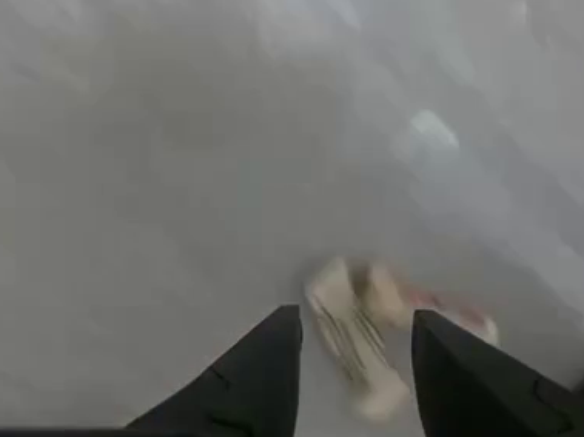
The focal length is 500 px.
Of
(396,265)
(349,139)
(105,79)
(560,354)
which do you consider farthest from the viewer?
(560,354)

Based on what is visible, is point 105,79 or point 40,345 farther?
point 40,345

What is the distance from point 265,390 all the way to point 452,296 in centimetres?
19.1

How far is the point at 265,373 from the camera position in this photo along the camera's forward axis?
0.237 ft

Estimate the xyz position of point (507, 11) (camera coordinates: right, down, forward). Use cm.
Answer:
(8.4, -8.1, 19.4)

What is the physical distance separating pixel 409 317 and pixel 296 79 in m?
0.114

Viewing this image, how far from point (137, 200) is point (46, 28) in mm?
67

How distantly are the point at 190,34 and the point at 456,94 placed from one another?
0.349ft

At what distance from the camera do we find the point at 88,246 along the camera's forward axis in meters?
0.204

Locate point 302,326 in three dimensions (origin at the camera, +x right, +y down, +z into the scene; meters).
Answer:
(0.005, 0.051, 0.233)

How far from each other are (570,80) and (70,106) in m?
0.200

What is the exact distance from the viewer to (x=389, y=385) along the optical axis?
0.772ft

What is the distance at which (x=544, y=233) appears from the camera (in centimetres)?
23.3

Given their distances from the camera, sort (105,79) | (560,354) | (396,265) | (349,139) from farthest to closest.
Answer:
(560,354)
(396,265)
(349,139)
(105,79)

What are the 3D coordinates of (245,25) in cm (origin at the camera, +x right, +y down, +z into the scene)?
(-1.6, -6.9, 18.4)

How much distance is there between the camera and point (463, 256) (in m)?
0.231

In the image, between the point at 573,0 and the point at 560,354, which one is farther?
the point at 560,354

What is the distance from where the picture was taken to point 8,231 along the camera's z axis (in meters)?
0.198

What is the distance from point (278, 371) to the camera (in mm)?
74

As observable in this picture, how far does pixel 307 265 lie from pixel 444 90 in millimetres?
93

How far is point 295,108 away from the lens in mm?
197

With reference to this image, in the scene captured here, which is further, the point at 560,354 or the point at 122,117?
the point at 560,354

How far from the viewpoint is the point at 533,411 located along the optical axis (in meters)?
0.061
